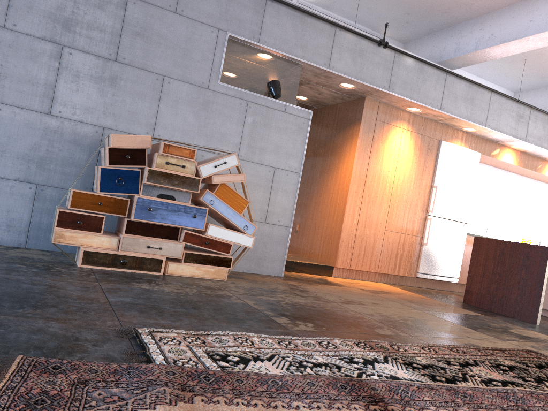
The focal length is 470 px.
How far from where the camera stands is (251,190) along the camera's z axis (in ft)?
18.8

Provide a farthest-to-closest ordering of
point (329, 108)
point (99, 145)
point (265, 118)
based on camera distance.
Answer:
point (329, 108) > point (265, 118) > point (99, 145)

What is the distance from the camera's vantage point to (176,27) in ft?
17.0

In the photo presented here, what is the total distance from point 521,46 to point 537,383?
481cm

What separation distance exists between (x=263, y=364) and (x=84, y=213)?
2746mm

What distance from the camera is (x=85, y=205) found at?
14.0 feet

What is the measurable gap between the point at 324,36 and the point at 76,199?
365 cm

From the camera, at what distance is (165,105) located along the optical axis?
5178 mm

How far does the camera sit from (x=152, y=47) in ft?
16.6

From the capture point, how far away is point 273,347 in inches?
103

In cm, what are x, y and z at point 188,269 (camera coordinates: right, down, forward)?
(-104, 53, 466)

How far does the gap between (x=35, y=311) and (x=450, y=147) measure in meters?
6.79

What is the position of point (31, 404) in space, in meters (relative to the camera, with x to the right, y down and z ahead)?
(-0.82, 0.59, 1.47)

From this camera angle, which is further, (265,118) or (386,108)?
(386,108)

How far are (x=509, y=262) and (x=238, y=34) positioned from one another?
14.6ft

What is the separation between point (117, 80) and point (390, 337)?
3.72 m

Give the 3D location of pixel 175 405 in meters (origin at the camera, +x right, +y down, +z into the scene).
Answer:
(-0.41, 0.66, 1.64)

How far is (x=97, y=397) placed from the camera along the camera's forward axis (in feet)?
5.24

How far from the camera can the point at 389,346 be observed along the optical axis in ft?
10.2

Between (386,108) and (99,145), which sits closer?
(99,145)

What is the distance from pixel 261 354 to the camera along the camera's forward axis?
8.02 feet

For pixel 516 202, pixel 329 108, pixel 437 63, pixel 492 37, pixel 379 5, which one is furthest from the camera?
pixel 516 202

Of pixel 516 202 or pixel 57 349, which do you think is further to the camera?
pixel 516 202
